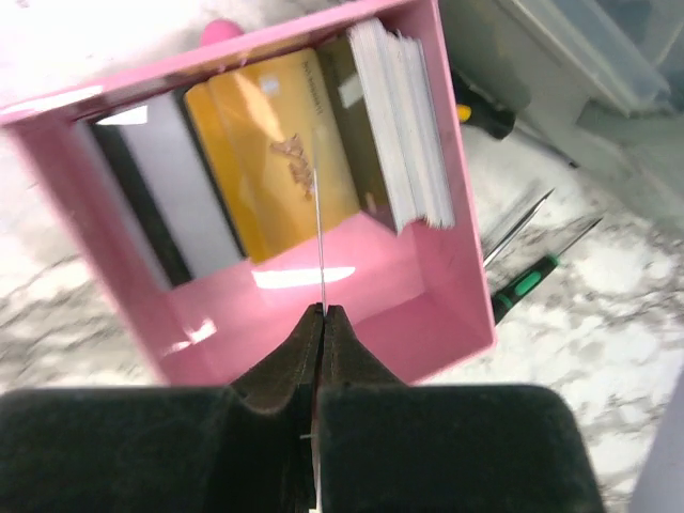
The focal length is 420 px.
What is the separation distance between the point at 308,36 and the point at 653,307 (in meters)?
0.38

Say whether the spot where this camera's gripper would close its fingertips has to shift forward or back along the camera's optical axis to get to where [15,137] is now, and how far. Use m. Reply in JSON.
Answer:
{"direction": "back", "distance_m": 0.020}

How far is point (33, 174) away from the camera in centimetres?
13.5

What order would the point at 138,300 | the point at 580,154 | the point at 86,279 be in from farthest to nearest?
the point at 580,154 → the point at 86,279 → the point at 138,300

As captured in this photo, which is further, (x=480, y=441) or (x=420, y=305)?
(x=420, y=305)

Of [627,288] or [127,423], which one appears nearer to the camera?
[127,423]

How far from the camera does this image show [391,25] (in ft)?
0.58

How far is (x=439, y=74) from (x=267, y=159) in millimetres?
87

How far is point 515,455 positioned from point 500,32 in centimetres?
17.4

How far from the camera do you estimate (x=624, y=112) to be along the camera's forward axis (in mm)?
149

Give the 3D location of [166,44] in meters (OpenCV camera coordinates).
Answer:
(-0.082, -0.098, 0.189)

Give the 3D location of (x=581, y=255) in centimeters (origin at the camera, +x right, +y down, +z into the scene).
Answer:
(18.2, -0.3, 32.0)

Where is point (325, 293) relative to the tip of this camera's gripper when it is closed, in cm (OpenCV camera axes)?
(-0.6, 0.1, 10.4)

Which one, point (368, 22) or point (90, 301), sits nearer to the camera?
point (368, 22)

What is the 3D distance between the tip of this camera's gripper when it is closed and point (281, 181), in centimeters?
8.6

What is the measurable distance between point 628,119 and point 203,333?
0.739 feet

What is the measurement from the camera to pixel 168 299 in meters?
0.23

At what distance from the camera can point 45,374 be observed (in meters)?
0.22

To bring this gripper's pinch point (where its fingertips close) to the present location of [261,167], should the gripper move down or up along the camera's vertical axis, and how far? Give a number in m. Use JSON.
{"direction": "up", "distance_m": 0.064}

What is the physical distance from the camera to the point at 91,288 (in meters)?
0.21

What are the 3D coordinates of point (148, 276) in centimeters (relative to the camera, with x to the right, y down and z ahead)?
(-10.2, 0.9, 21.6)

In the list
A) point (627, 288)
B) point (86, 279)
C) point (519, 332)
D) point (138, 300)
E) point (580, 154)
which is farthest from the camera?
point (627, 288)

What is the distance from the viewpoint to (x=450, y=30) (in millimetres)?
189

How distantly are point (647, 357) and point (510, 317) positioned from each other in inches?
7.27

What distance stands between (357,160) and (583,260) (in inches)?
8.61

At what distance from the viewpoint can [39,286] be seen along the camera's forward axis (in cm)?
20.6

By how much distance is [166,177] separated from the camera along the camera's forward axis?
20.4 centimetres
